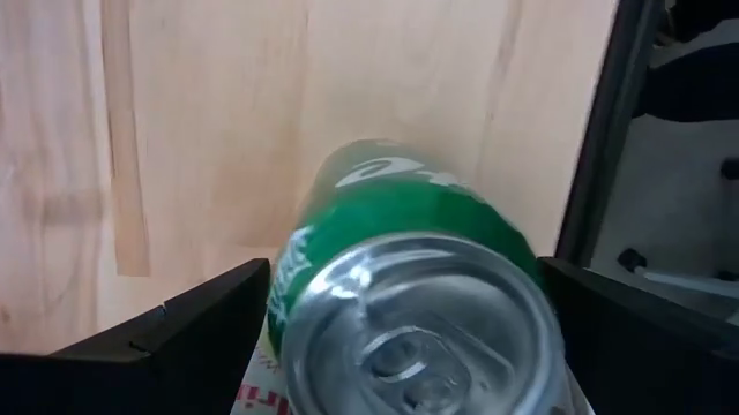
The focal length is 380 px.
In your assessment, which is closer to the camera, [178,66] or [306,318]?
[306,318]

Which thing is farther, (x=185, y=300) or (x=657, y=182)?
(x=657, y=182)

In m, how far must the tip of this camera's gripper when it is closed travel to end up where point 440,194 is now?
0.042

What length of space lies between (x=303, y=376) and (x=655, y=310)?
2.66 inches

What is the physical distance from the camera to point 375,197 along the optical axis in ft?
0.243

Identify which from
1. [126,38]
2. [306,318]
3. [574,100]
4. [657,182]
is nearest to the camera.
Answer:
[306,318]

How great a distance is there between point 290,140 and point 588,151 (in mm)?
148

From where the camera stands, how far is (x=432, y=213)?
0.230 feet

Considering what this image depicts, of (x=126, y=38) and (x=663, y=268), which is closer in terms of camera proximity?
(x=126, y=38)

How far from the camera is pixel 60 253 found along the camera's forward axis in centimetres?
18.2

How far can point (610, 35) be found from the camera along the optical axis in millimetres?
174

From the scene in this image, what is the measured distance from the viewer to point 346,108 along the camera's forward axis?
174 millimetres

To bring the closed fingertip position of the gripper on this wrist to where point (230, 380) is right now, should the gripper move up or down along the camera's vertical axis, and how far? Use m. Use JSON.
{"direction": "down", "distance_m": 0.019}

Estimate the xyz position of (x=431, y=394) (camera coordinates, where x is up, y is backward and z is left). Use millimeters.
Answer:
(-34, -69, -11)

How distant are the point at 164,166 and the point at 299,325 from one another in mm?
144

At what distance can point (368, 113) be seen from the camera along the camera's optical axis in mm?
175

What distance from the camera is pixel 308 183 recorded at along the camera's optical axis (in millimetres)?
182

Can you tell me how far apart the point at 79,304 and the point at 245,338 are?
0.514 ft

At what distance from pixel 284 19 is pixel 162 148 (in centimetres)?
8.1

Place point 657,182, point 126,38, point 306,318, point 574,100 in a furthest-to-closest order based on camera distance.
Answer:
point 657,182 → point 574,100 → point 126,38 → point 306,318

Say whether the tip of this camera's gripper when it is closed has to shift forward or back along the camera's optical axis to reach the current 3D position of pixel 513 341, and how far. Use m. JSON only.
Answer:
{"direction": "back", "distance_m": 0.042}

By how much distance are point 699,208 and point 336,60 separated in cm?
128.7

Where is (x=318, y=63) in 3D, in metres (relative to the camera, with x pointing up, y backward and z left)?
(0.066, -0.168, 0.024)

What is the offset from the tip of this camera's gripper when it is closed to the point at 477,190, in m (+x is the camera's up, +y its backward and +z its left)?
(0.029, -0.080, -0.043)

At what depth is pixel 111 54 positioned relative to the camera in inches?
6.33

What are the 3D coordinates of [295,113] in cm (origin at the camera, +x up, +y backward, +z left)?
(4.5, -17.3, 3.6)

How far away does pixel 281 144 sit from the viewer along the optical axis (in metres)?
0.176
